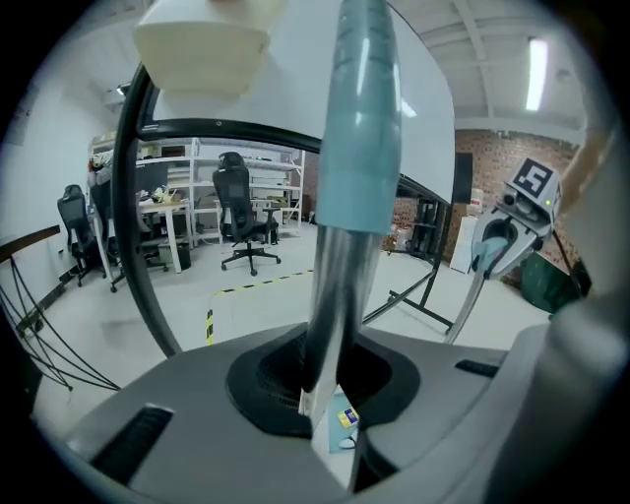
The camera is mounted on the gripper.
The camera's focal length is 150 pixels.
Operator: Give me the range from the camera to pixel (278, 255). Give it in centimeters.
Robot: 202.3 centimeters
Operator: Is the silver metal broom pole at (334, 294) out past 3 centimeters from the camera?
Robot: Yes
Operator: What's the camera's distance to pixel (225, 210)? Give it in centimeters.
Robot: 128.9 centimeters
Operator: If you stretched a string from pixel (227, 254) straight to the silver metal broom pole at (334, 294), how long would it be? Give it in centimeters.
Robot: 222.5 centimeters
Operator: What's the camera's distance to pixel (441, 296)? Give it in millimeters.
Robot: 1208 millimeters
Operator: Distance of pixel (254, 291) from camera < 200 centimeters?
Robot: Yes
